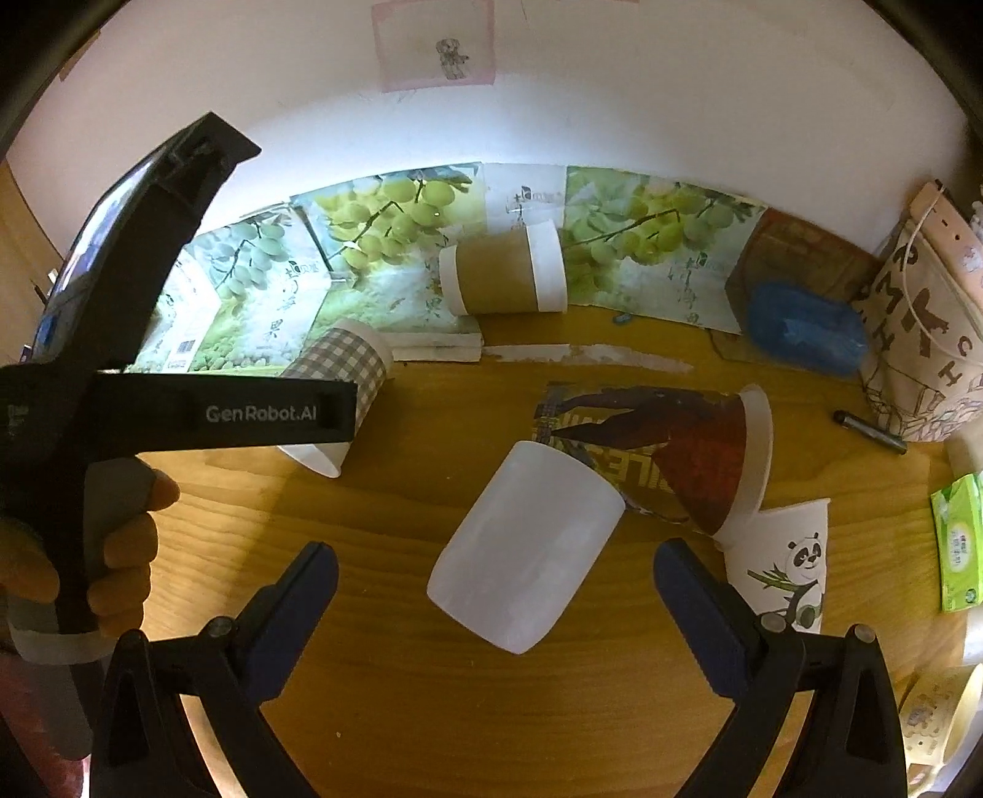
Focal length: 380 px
nearer the camera? the plain frosted white plastic cup at (526, 547) or the brown-sleeved white paper cup at (504, 277)
Tell me briefly.
=> Pretty sure it's the plain frosted white plastic cup.
how wide is the plain frosted white plastic cup at (526, 547), more than 4 cm?
=> yep
For the wooden table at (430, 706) and the panda drawing, whose distance to the camera is larger? Tell me briefly.
=> The wooden table is deeper.
Find the real distance, not the image one, between the brown-sleeved white paper cup at (504, 277) and the wooden table. Tell me briefly.
=> It comes to 26.1 cm.
